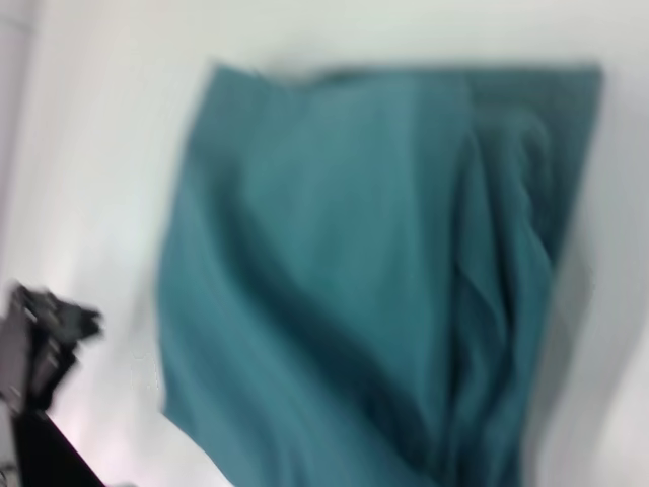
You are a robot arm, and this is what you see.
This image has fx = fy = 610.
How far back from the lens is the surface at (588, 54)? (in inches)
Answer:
It's roughly 10.5 inches from the lens.
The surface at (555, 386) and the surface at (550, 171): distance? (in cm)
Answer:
9.1 centimeters or so.
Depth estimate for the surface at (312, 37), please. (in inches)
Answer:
Estimated at 16.1 inches.
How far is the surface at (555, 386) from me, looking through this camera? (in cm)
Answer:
25.8 centimeters, roughly.
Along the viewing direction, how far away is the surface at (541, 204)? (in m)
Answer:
It's roughly 0.266 meters from the lens.
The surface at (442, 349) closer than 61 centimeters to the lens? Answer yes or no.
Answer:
Yes
